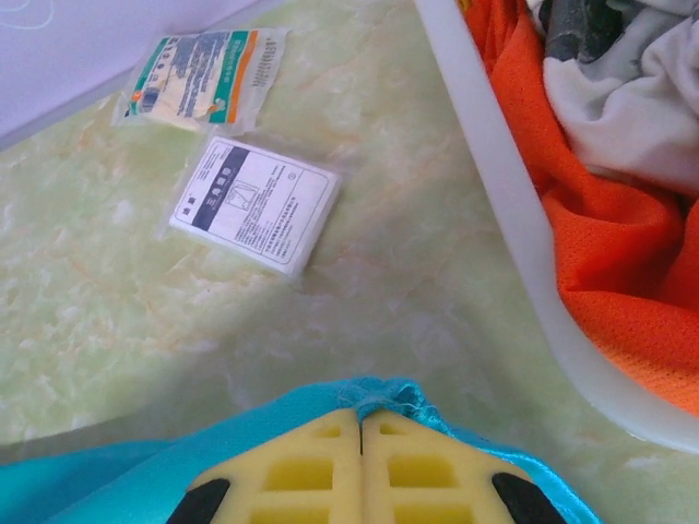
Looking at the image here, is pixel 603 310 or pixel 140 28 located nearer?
pixel 603 310

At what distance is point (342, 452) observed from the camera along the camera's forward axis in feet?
0.23

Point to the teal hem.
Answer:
(391,395)

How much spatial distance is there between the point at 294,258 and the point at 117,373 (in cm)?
14.9

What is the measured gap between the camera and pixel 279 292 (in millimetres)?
263

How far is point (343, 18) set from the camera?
30.6 centimetres

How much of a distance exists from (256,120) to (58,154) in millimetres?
188

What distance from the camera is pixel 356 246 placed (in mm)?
256

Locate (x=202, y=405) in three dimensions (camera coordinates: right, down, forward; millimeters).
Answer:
(-91, 87, 257)

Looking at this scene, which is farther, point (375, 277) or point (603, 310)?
point (375, 277)

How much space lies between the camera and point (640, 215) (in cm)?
13.1

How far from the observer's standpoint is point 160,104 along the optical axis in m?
0.32

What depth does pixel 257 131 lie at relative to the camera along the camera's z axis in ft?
0.98

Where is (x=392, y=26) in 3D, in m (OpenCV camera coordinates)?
(0.028, -0.163, 0.292)

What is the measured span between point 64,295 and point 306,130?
21.5 centimetres

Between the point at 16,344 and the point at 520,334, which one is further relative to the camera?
the point at 16,344

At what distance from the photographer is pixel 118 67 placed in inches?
14.52

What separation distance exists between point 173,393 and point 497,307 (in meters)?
0.20
